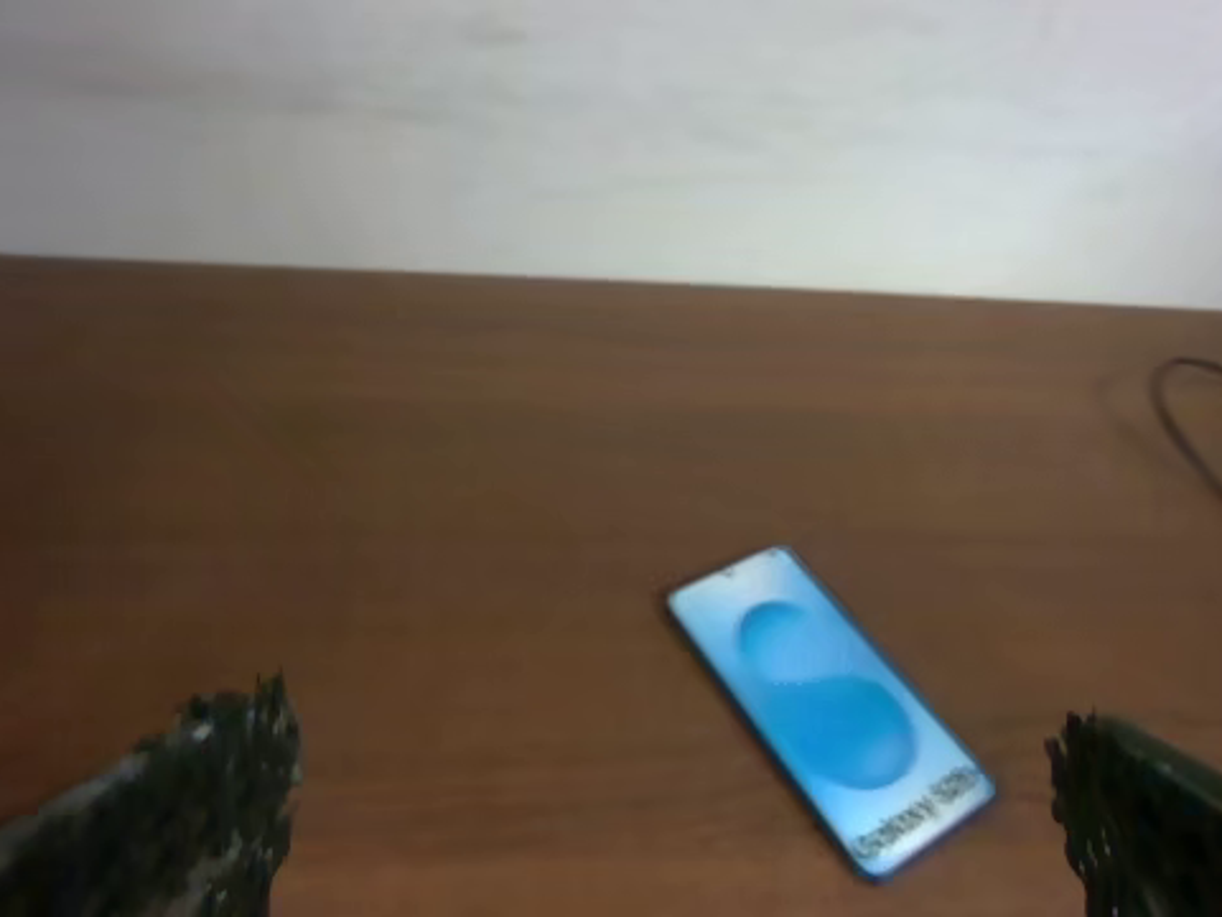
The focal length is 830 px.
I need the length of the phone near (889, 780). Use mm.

155 mm

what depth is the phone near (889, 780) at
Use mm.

348 mm

